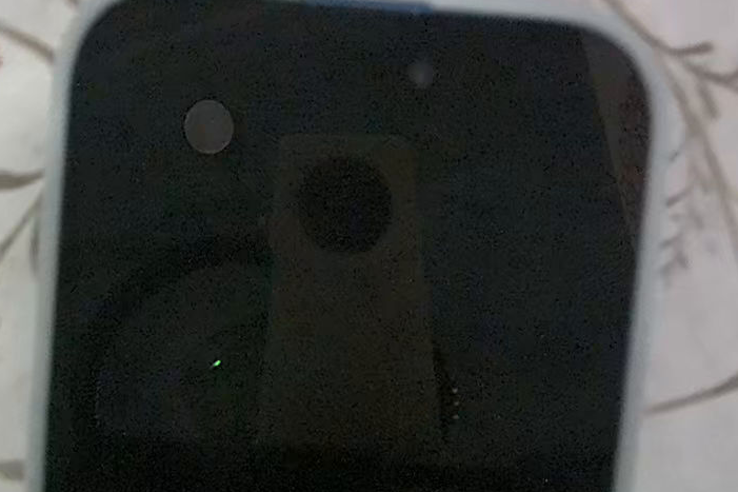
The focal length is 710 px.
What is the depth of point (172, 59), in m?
0.085
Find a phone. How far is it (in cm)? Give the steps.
Position in the image: (332, 304)
Endpoints: (33, 427), (631, 463)
Size in pixels = sqrt((631 - 33)^2 + (463 - 427)^2) = 599 px
Actual size: about 7.3 cm
Distance = focal length * actual size / size in pixels = 710 * 7.3 / 599 = 8.7 cm
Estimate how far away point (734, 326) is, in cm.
9.5
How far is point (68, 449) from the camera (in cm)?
8.7
